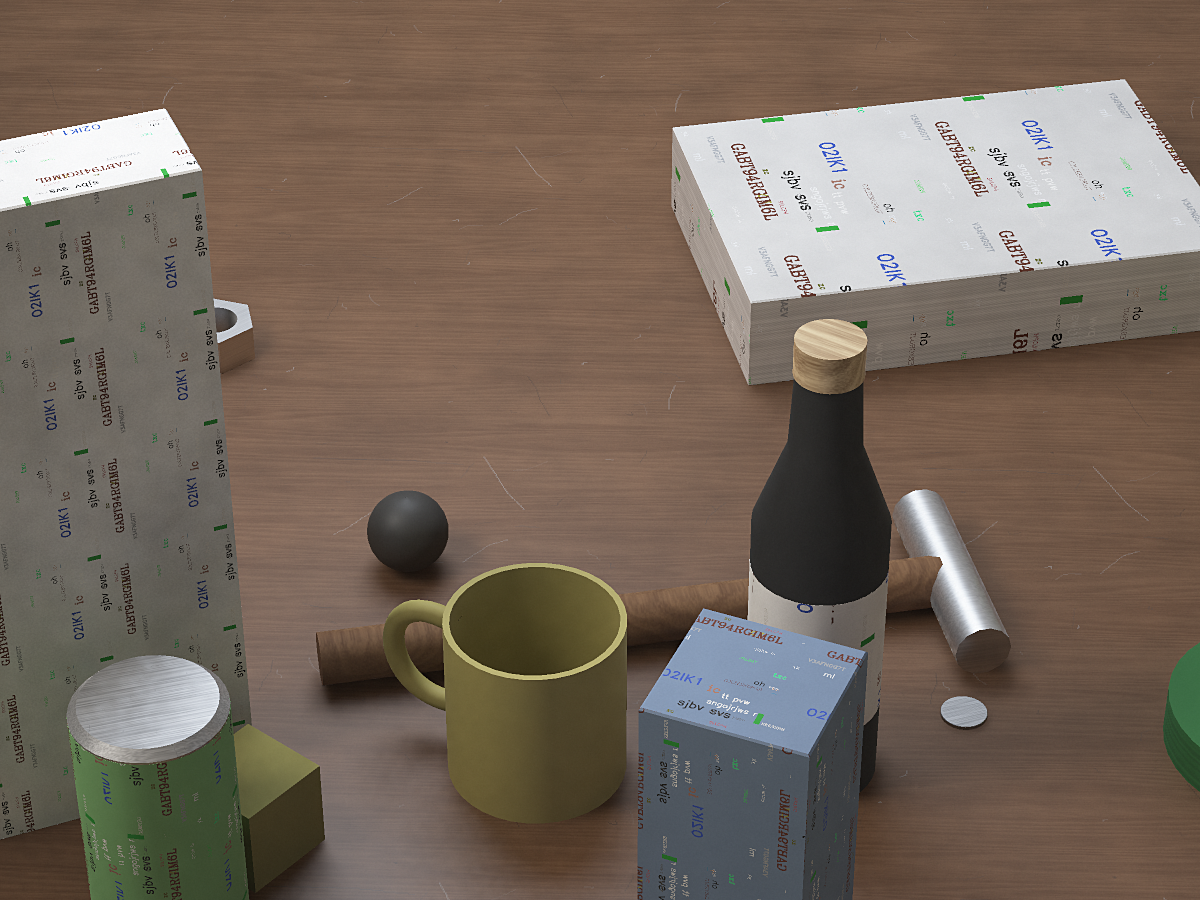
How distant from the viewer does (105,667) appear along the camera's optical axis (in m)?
1.335

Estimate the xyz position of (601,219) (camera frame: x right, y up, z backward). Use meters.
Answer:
(0.001, 0.132, -1.783)

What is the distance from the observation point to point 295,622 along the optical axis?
1488 mm

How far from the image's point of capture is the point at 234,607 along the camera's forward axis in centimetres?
134.4

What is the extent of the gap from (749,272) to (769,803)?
0.547m

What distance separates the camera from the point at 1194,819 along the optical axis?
1.376 meters

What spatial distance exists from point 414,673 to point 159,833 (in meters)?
0.190

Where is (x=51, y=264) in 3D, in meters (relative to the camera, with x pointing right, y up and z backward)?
(-0.214, 0.073, -1.213)

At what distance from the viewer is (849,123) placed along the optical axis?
1.764 meters

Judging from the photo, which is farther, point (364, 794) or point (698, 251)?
point (698, 251)

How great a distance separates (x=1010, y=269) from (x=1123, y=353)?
0.084 meters

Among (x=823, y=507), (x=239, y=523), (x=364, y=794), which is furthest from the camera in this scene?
(x=239, y=523)

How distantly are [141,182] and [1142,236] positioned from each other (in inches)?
25.85

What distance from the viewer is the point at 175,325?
1251mm

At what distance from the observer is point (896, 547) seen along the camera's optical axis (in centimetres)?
153.5

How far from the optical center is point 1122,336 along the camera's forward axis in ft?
5.509

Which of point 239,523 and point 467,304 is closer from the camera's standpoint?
point 239,523
